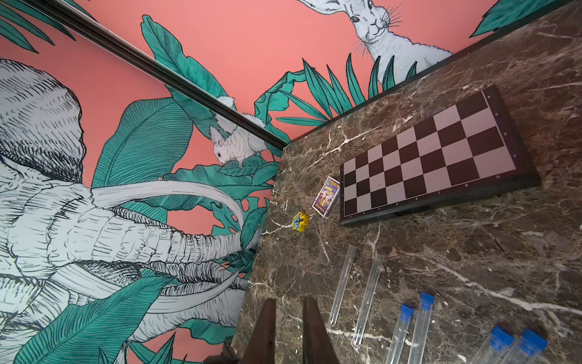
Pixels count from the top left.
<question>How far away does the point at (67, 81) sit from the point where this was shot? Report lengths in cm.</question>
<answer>Maybe 55.0 cm.</answer>
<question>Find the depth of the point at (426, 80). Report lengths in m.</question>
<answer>It's 0.411 m away.</answer>
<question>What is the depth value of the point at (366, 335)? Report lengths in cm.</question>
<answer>Roughly 34.2 cm from the viewpoint.</answer>
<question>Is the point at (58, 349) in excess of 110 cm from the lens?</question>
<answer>no</answer>
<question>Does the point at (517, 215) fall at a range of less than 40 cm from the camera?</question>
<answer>yes</answer>
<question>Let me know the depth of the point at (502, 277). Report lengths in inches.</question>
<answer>About 9.5 in.</answer>
